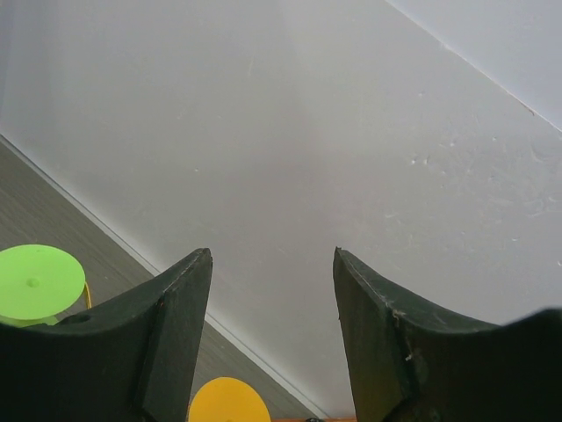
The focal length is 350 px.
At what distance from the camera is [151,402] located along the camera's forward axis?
0.264 ft

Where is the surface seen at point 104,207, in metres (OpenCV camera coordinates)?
(-0.349, -0.014, 0.696)

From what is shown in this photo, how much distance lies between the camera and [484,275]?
45.9 centimetres

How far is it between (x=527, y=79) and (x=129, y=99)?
1.849 ft

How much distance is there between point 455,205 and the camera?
443mm

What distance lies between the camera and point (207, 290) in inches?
5.70

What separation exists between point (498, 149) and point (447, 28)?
0.151m

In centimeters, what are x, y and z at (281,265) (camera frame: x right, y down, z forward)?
(0.9, 8.4, 58.0)

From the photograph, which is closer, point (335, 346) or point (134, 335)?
point (134, 335)

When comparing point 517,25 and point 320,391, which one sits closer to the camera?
point 517,25

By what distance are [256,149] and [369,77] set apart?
0.188m

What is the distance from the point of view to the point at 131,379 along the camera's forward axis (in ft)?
0.227

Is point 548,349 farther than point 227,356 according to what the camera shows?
No

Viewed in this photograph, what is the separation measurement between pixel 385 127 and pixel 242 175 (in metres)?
0.226

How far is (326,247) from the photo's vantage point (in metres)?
0.536

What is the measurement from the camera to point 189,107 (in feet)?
1.777

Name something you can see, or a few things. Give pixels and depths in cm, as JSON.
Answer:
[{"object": "back wall", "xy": [272, 260], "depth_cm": 58.4}]

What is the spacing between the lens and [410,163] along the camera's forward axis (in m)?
0.448
